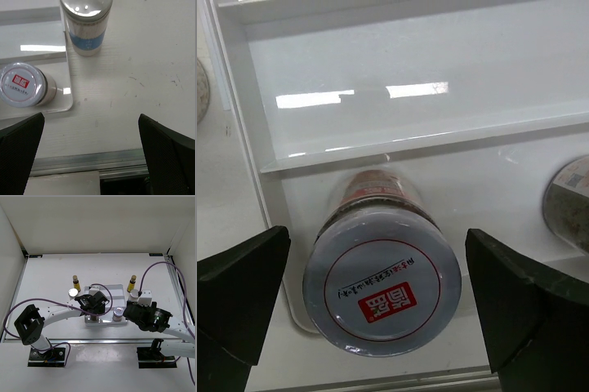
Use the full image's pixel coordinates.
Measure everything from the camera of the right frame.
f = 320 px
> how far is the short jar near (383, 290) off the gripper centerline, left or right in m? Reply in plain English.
I'd say 0.004 meters right.
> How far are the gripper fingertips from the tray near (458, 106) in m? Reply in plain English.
The tray near (458, 106) is 0.102 meters away.
